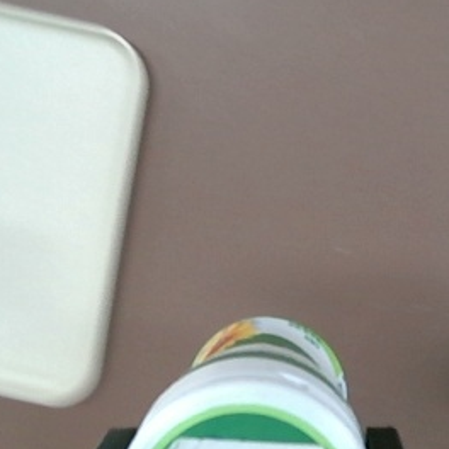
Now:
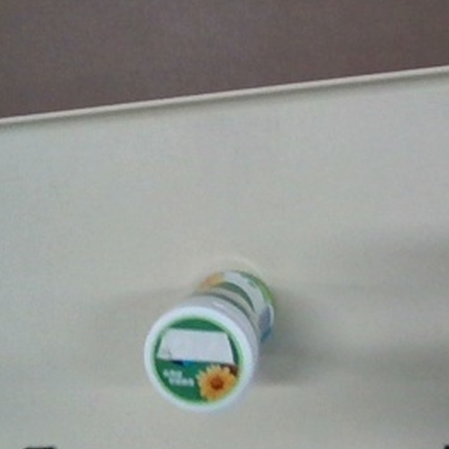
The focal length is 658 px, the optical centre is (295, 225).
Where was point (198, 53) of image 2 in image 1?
out of view
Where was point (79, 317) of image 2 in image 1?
out of view
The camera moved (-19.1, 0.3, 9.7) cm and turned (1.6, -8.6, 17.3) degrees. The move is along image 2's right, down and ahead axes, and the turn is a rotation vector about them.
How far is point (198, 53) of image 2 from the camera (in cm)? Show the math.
Match in image 1: out of view, so can't triangulate
Estimated depth ≈ 37.8 cm
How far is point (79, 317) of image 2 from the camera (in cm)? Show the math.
Match in image 1: out of view, so can't triangulate
Estimated depth ≈ 41.1 cm
